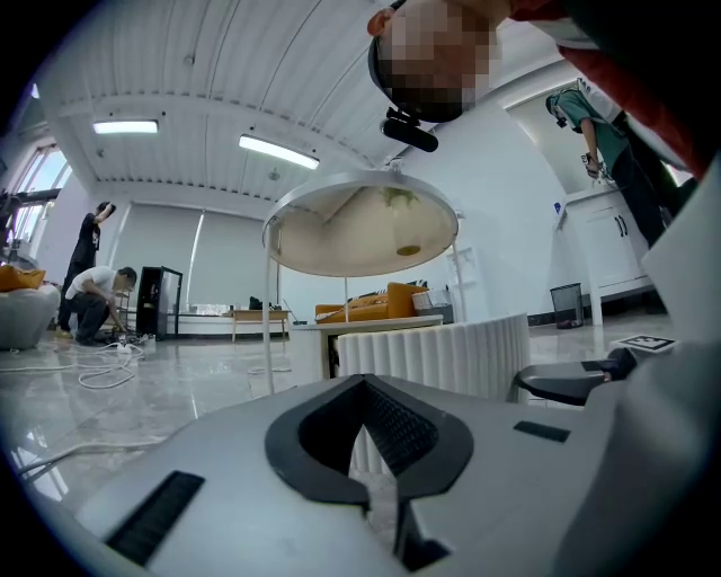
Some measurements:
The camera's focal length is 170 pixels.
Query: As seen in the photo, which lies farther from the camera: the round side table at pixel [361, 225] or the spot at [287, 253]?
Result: The spot at [287, 253]
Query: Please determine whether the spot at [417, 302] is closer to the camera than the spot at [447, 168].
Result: Yes
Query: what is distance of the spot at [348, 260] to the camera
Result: 0.63 metres
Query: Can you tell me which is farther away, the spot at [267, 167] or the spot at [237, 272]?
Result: The spot at [237, 272]
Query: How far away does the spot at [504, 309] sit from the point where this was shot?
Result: 1.31 metres
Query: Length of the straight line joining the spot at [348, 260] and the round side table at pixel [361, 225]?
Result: 0.23 metres
